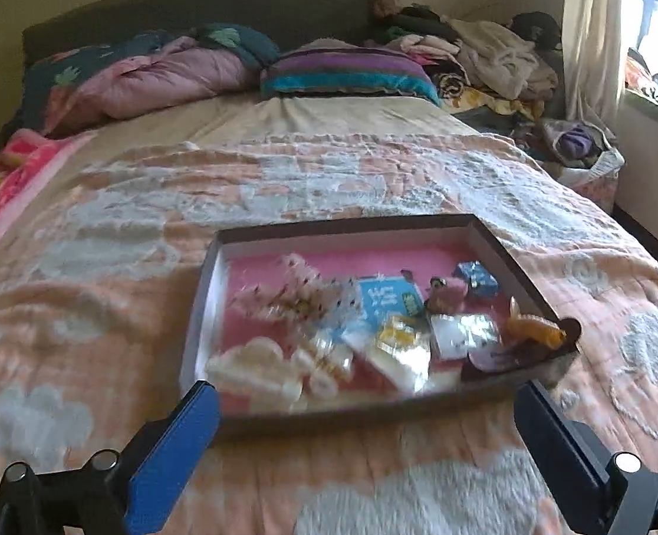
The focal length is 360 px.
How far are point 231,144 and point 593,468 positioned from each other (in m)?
0.758

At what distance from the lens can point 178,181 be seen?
561mm

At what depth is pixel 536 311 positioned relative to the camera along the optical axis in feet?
0.967

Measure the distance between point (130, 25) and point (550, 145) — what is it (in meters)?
2.233

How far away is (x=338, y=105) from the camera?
1.018 m

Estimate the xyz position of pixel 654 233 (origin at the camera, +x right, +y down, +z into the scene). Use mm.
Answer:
(1549, -193, 1214)

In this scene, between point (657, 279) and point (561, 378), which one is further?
point (657, 279)

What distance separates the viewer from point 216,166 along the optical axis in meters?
0.609

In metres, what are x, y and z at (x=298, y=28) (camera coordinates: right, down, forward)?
(-0.194, -1.291, 1.656)

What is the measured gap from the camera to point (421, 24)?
1.501 meters

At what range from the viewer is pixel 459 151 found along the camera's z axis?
70.4 centimetres

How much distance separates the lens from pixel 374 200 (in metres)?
0.519

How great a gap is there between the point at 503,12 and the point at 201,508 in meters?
2.576

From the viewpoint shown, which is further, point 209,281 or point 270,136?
point 270,136

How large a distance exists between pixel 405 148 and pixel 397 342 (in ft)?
1.752

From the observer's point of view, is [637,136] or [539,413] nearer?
[539,413]

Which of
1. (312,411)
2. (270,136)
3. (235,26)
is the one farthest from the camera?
(235,26)

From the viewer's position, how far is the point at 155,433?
7.7 centimetres

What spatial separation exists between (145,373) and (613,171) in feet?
5.522

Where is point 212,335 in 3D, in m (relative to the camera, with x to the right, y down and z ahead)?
(-0.104, 0.059, 0.308)

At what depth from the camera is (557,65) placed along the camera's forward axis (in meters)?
1.406

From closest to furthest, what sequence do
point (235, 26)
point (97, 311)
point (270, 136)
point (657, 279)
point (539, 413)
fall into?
1. point (539, 413)
2. point (97, 311)
3. point (657, 279)
4. point (270, 136)
5. point (235, 26)

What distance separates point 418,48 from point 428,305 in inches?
60.73
